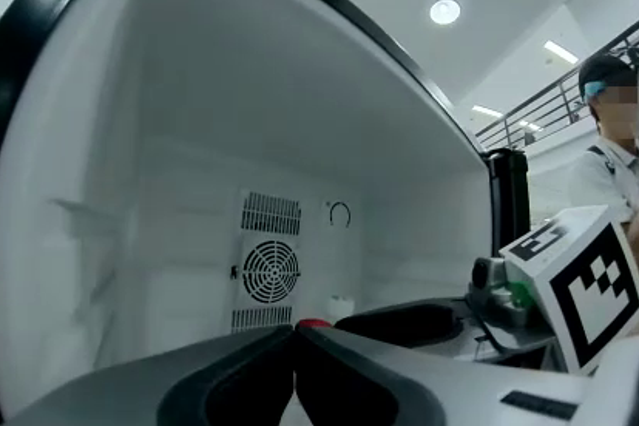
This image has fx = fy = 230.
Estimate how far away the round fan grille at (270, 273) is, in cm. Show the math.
Physical span: about 7.6 cm
Edge pixels: (270, 241), (270, 303)
Apparent span = 303 - 241 = 62 px
Depth = focal length * physical span / apparent span = 230 * 7.6 / 62 = 28.2 cm
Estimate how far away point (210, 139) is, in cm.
22.0
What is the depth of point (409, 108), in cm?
14.9
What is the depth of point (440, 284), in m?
0.266
